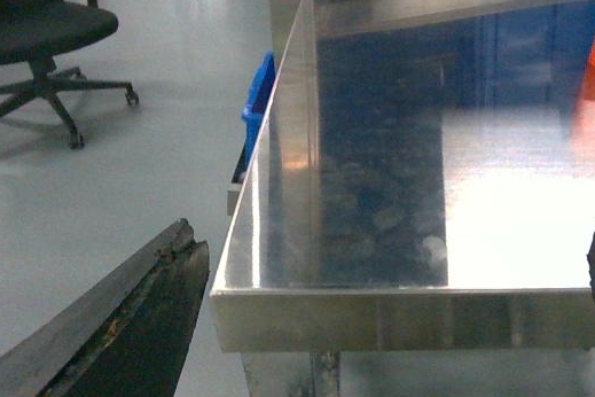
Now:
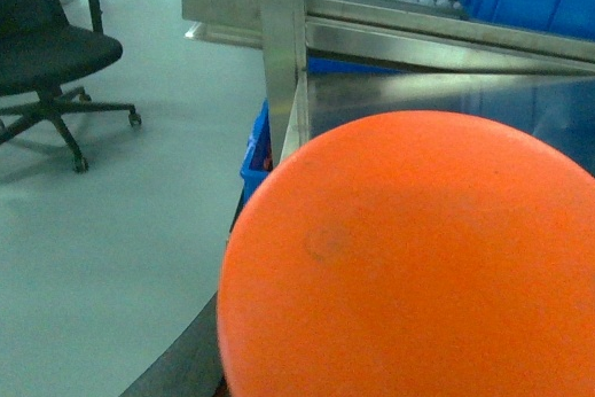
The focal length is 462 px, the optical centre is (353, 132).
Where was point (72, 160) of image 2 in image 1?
[68, 136]
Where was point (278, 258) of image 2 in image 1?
moved
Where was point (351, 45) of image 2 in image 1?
out of view
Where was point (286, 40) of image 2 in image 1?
out of view
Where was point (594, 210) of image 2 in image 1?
moved
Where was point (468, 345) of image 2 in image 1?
out of view
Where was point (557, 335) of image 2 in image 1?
out of view
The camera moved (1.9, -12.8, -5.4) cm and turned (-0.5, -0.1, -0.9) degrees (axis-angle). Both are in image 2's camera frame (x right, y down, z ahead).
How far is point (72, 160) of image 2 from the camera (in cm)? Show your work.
In image 1: (68, 136)
Lens distortion: small
Without the rotation = (68, 136) rotated by (0.5, 0.1, 0.9) degrees = (69, 128)
Shift in y = 128 - 160 = -32 px
Pixels from centre = 128 - 132 = -4 px
Depth = (focal length * move down - pixels from centre * move ahead) / shift = (462 * (-12.8) - (-4) * (-5.4)) / (-32) = (-5913.6 - 21.6) / (-32) = -5935.2 / (-32) = 185.5 cm
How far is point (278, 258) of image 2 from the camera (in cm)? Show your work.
In image 1: it moved, so can't triangulate
Depth by eye: about 6.8 cm
